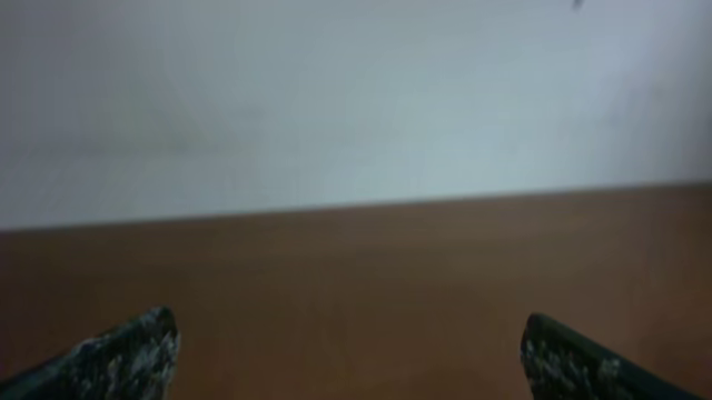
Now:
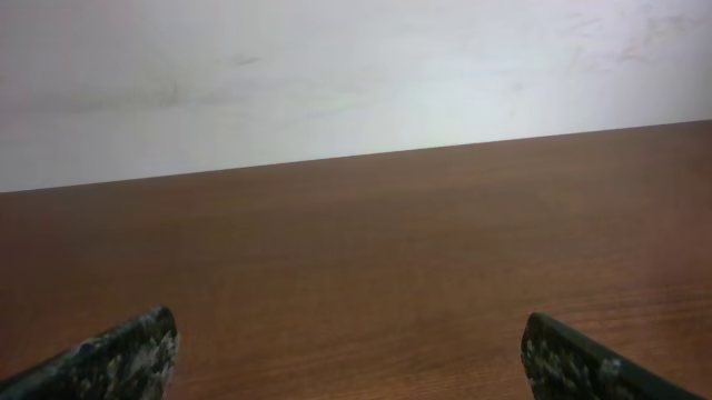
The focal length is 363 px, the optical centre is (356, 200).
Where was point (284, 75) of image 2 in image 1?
[288, 127]
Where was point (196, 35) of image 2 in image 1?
[207, 88]
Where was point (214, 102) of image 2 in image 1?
[219, 150]
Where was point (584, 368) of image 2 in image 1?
on the gripper
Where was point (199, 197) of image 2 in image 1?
[200, 241]
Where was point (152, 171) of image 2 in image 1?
[155, 214]
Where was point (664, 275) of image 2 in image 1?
[652, 333]
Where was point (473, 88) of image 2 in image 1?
[466, 143]
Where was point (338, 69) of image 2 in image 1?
[339, 123]
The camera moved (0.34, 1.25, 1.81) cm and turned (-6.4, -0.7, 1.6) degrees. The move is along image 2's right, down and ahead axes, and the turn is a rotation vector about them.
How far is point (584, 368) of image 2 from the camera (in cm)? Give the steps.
Match in image 1: it moves with the camera, so can't triangulate
Depth by eye ≈ 7.3 cm
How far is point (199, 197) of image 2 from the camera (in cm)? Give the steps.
Match in image 1: (200, 241)
Lens distortion: small
Corrected for the turn = (200, 241) rotated by (6.4, 0.7, -1.6) degrees = (207, 204)
Shift in x = 207 − 199 = 8 px, too small to triangulate
Depth by eye ≈ 52.5 cm
